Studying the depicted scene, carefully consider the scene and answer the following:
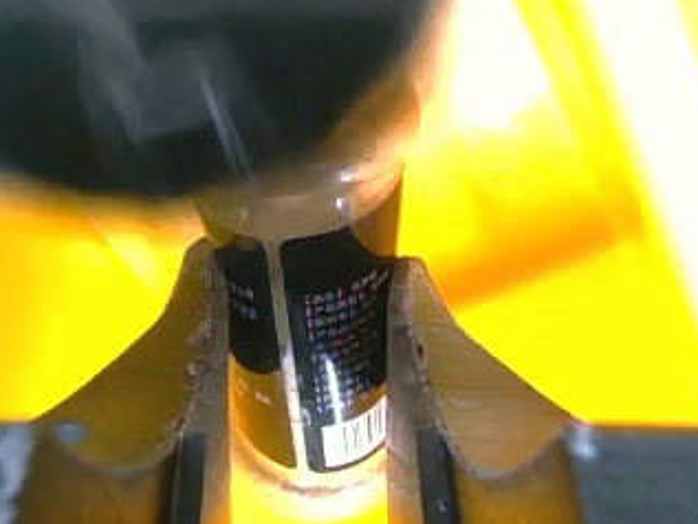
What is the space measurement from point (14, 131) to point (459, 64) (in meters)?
0.090

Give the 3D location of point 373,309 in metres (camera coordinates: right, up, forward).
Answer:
(0.004, -0.007, 0.133)

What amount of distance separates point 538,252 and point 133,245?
0.272 feet

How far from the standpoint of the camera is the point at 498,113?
6.14 inches

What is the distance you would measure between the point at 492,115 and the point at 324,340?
0.054 m

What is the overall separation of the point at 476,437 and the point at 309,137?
31 mm

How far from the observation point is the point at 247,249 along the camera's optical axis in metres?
0.121

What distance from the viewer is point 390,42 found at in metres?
0.078

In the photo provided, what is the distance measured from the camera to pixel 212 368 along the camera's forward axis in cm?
9.8

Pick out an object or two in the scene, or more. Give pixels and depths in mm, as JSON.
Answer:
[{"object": "slim dark bottle", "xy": [329, 335], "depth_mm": 131}]

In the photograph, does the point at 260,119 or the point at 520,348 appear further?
the point at 520,348

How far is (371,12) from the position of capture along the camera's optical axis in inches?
2.96

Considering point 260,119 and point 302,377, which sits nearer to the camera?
point 260,119

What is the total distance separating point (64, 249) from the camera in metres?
0.161

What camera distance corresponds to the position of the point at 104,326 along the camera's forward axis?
0.165 m

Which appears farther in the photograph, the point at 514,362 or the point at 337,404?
the point at 514,362

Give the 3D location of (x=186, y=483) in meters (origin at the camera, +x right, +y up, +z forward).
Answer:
(-0.015, -0.020, 0.082)

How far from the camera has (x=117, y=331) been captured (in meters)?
0.169
